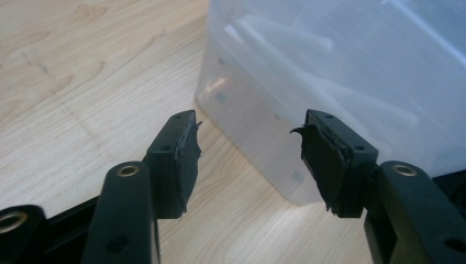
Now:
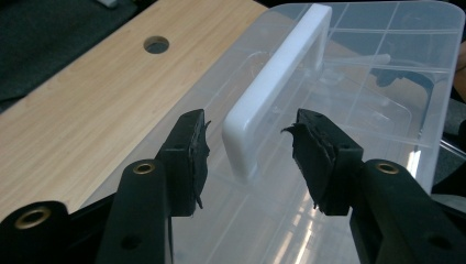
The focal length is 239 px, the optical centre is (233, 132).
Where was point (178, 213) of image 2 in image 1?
on the gripper
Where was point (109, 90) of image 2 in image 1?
out of view
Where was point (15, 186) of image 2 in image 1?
out of view
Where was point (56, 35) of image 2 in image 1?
out of view
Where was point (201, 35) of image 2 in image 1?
out of view
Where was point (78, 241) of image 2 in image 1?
on the gripper
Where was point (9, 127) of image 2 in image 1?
out of view
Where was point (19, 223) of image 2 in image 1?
on the gripper
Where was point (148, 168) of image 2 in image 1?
on the gripper
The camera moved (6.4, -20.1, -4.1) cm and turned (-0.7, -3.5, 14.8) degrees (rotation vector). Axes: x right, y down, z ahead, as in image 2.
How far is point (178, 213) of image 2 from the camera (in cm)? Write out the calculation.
In image 1: it moves with the camera, so can't triangulate
Depth by eye ≈ 8.3 cm
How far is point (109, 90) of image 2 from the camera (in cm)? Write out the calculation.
In image 1: out of view, so can't triangulate
Depth by eye ≈ 40.9 cm
